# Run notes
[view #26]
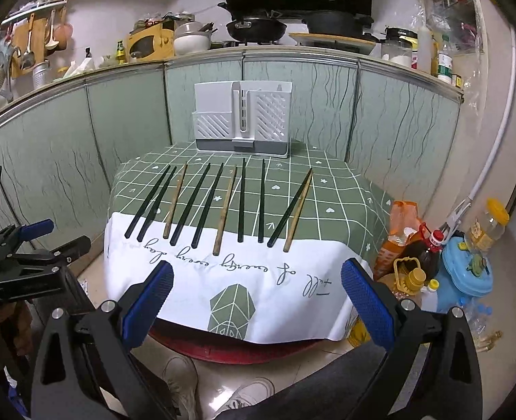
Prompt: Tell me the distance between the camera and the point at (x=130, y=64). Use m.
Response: 0.62 m

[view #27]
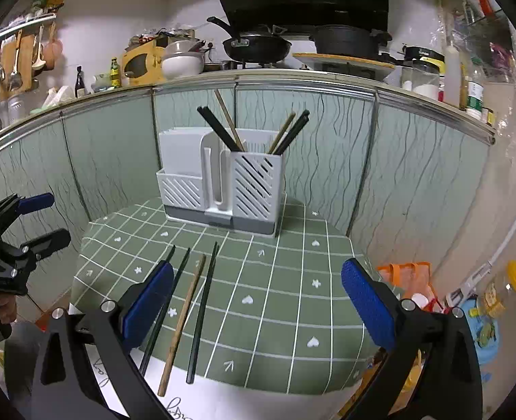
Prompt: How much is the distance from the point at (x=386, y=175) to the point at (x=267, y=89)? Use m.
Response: 0.46 m

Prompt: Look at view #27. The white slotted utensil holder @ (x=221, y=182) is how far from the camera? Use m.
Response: 0.35 m

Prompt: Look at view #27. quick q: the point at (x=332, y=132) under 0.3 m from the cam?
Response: no

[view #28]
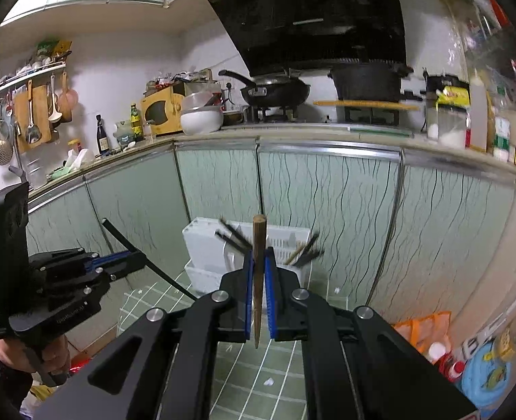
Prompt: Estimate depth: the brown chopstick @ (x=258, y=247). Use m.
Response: 0.11 m

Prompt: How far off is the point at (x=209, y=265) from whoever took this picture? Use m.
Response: 0.41 m

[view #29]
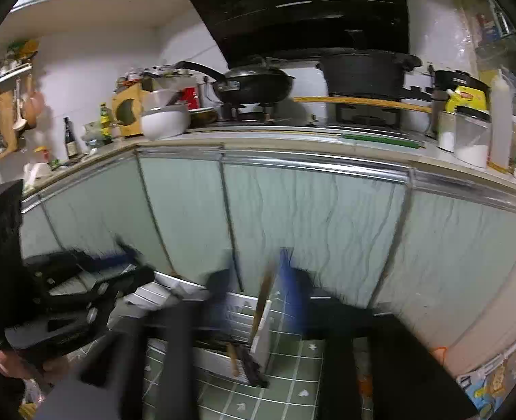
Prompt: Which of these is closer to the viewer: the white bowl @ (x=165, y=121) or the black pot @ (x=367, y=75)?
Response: the black pot

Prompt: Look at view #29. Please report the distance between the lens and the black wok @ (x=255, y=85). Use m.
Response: 0.60 m

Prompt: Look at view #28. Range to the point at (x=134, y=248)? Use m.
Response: 0.17 m

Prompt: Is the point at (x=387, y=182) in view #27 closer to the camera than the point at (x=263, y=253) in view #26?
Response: no

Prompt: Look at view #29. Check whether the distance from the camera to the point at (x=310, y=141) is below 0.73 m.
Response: yes

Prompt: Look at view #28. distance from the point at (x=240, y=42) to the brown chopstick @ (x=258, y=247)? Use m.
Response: 1.22 m

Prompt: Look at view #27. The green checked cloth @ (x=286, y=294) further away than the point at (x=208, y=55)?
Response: no

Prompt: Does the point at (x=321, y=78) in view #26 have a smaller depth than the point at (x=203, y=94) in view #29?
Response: yes

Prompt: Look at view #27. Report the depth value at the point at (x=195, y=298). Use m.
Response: 0.27 m

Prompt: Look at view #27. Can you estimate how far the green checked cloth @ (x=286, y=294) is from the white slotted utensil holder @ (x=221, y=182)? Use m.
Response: 0.21 m

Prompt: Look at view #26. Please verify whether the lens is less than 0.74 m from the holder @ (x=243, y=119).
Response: yes

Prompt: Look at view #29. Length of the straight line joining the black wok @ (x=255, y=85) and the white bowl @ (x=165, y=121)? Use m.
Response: 0.32 m

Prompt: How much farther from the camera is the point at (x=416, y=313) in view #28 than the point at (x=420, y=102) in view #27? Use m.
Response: 0.17 m

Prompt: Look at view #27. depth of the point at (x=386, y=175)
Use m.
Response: 0.53 m

